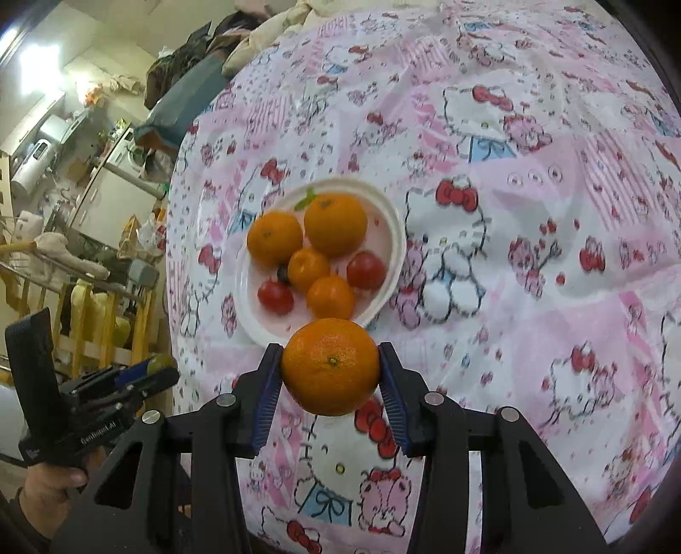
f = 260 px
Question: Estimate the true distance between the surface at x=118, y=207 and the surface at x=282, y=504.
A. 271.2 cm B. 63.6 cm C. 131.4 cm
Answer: A

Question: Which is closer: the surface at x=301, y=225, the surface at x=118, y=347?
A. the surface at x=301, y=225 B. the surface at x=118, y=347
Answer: A

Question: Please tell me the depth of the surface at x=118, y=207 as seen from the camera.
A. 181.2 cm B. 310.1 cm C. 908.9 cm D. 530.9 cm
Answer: A

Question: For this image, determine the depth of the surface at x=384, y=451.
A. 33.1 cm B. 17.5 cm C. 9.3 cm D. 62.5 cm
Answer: B

